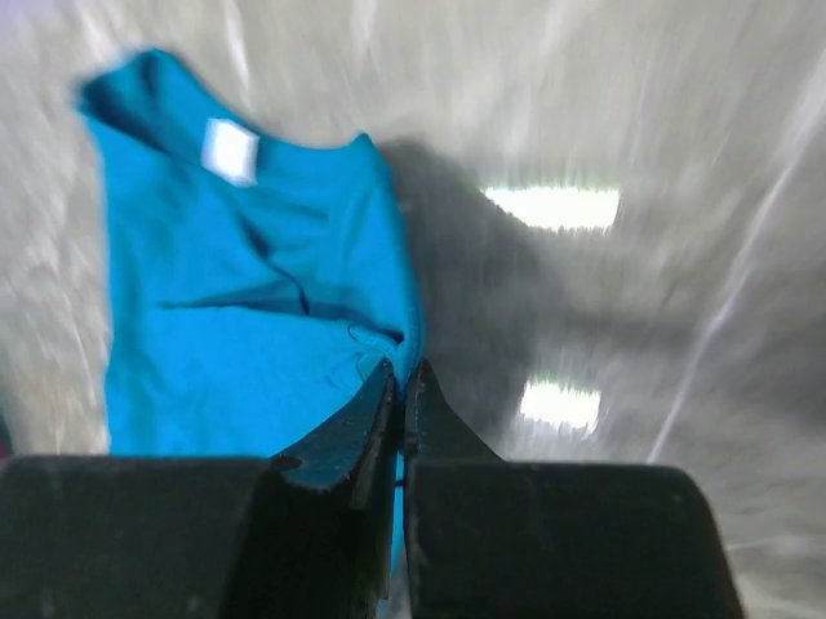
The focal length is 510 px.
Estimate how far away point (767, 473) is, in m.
0.144
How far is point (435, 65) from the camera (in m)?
0.173
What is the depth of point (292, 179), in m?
0.214
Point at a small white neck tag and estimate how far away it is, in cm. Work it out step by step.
Location: (230, 147)
Endpoints: (227, 180), (233, 122)
Apparent span = √((233 - 227)² + (180 - 122)²) = 58 px
Physical span ≈ 2.5 cm
Distance = focal length × physical span / apparent span = 510 × 2.5 / 58 = 22.0 cm
